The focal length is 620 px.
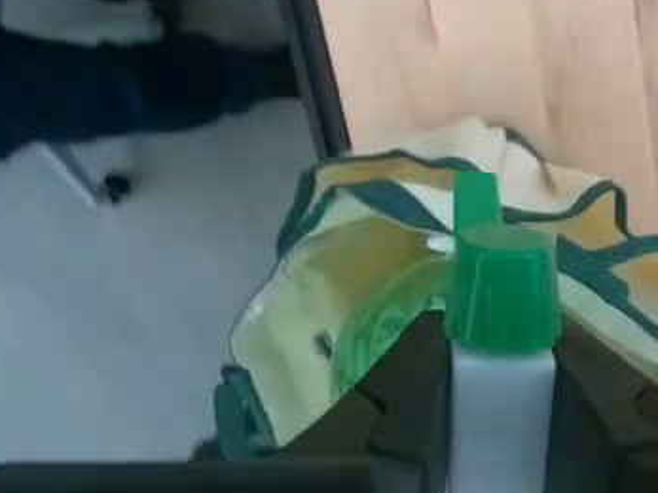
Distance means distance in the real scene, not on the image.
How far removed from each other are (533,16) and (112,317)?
1.430 meters

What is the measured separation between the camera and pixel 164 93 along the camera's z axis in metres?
1.027

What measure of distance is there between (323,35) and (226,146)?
0.999 m

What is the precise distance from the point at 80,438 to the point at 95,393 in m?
0.164

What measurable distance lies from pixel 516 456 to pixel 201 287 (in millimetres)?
1371

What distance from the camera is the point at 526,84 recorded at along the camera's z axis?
28.6 centimetres

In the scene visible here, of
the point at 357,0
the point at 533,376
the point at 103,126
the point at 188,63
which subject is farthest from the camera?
the point at 188,63

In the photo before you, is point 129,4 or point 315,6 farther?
point 129,4

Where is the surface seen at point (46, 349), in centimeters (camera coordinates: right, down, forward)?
(-69.5, 25.6, 166.1)

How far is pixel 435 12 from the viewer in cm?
29.3

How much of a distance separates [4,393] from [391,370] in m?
1.928

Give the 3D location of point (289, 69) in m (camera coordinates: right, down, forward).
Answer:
(-0.072, -0.334, 1.172)

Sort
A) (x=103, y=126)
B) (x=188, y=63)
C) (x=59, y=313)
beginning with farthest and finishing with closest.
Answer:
(x=59, y=313) > (x=188, y=63) > (x=103, y=126)

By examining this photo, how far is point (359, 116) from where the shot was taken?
32.4 cm

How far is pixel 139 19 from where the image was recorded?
1.277m

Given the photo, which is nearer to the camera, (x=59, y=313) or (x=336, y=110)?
(x=336, y=110)

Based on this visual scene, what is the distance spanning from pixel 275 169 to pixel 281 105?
13.0cm

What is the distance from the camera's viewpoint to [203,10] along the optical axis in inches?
48.11

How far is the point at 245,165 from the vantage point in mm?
1289

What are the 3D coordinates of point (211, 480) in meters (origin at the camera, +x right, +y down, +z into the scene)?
(-0.006, 0.013, 0.036)

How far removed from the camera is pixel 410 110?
312mm

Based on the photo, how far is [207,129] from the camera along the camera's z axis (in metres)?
1.298
